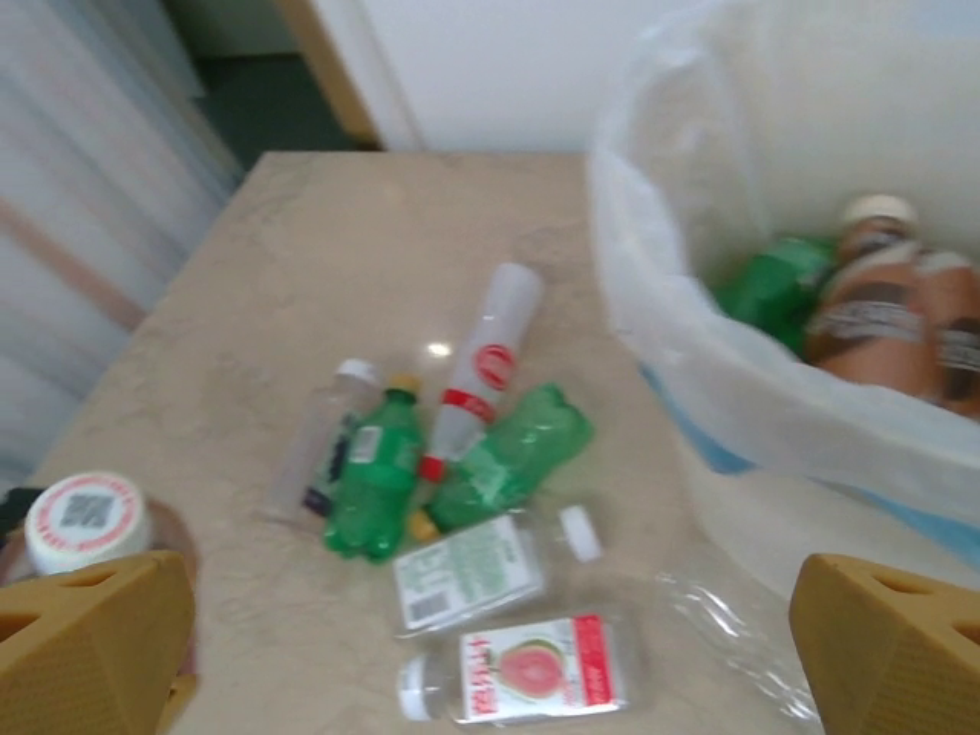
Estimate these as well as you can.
Which has the lower depth value, the bare crushed bottle at 735,628 or the yellow-capped bottle at 375,476? Tell me briefly. -> The bare crushed bottle is closer to the camera.
Kindly provide the distance between the tall red-banded bottle at 483,369 and the dark-labelled bottle at 314,444. Tell me briefly. -> My estimate is 0.153 m.
How far does the camera sit from the pink-labelled bottle at 529,674? Tell me briefly. -> Approximately 0.375 m.
Which is nearer to the camera, would you say: the white-capped bottle at 84,522 or the crumpled green bottle at 513,450? Tell me briefly. -> Closer: the white-capped bottle
real length of the yellow-capped bottle at 375,476? Tell me briefly. -> Probably 0.147 m.
What's the minimum gripper opening that fits around the tall red-banded bottle at 483,369? Tell me briefly. -> My estimate is 0.049 m.
